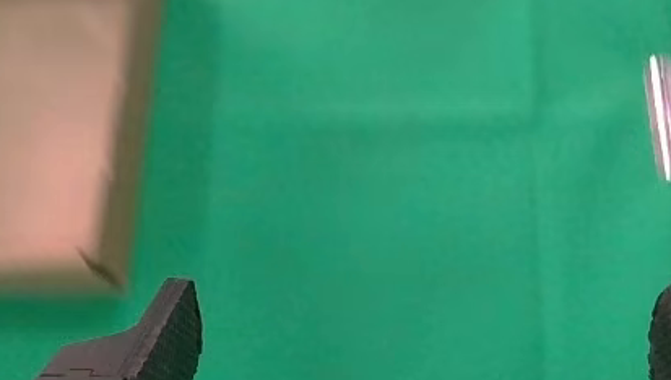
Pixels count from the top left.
Give me the depth of the surface at [299, 111]. Answer in inches. Just the number. Answer: 18.5
In terms of distance from the camera, by what margin does the surface at [257, 30] exceed the surface at [606, 301]? Answer in inches. Just the number. Answer: 4.0
depth from camera for the surface at [385, 122]
Answer in inches. Just the number. Answer: 18.2
closer to camera: the surface at [39, 299] or the surface at [12, 51]? Answer: surface at [39, 299]
Estimate depth: the surface at [369, 86]. Answer in inches. Just the number. Answer: 18.7
What is the Euclidean distance between the surface at [299, 111] and the surface at [39, 299]? Answer in inches. Just the number. Answer: 7.8
